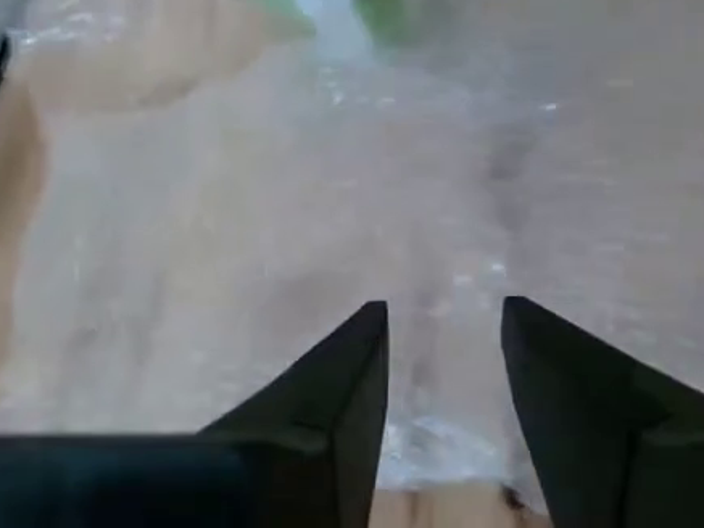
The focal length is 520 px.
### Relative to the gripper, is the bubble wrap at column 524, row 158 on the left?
No.

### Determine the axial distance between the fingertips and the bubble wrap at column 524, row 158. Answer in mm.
83 mm.

